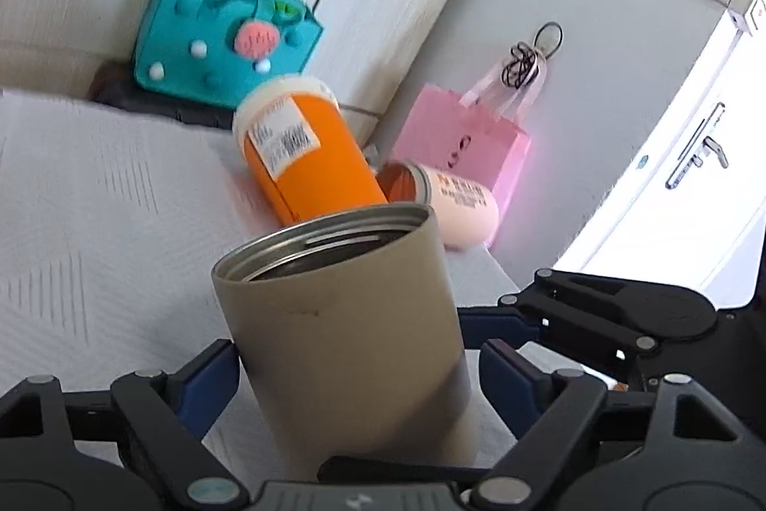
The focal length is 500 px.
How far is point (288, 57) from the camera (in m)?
0.81
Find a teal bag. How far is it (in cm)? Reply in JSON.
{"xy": [218, 35], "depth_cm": 72.7}
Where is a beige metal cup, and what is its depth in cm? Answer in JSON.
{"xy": [340, 311], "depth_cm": 12.3}
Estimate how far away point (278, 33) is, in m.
0.75
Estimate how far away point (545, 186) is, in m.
0.93
